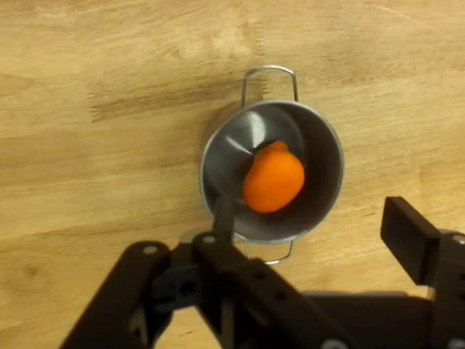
(1) What's the depth of the orange rubber duck at x=274, y=181 in this frame?
Solution: I'd say 10.1 in.
(2) is the orange rubber duck at x=274, y=181 thinner than 1.5 in across
Return a boolean.
Solution: false
(3) Tell me how far into the scene the silver pot at x=326, y=160 sits, measured from the camera.
Solution: Its depth is about 10.1 in.
(4) Straight-line distance, the orange rubber duck at x=274, y=181 to the silver pot at x=326, y=160?
Solution: About 1.6 in apart.
